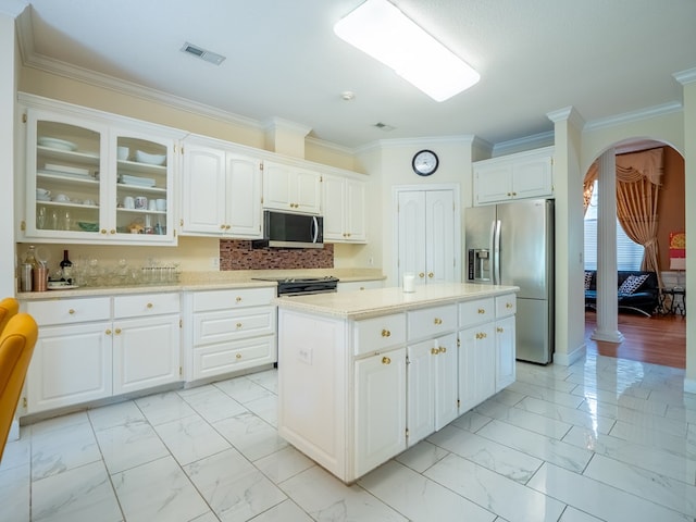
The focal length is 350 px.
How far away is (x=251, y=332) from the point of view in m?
3.35

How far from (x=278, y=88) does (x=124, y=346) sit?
251 centimetres

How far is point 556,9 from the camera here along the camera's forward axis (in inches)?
85.7

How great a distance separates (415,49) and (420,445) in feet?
8.58

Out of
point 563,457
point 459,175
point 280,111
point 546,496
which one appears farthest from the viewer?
point 459,175

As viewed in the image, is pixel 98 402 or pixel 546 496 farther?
pixel 98 402

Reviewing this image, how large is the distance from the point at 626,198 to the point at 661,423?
6374 mm

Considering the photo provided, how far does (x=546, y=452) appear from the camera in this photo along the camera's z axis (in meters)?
2.03

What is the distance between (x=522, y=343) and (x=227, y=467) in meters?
3.22

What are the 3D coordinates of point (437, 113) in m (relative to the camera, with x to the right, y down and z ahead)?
(0.95, -1.57, 3.76)

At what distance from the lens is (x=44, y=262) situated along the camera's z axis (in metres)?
2.56

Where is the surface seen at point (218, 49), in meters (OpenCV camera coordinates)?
(-0.96, -1.56, 2.61)

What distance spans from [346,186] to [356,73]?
174cm

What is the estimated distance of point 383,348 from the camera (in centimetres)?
179

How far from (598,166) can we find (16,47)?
629 cm

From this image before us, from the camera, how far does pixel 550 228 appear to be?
374cm

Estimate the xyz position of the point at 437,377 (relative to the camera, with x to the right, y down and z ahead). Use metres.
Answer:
(0.54, 0.70, 2.11)

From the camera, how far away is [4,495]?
166 cm

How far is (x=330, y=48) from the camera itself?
2.59 m

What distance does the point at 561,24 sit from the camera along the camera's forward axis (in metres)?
2.31

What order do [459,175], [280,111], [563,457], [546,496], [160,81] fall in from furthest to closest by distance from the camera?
1. [459,175]
2. [280,111]
3. [160,81]
4. [563,457]
5. [546,496]

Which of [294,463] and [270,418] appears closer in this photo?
[294,463]

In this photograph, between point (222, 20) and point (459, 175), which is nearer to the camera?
point (222, 20)
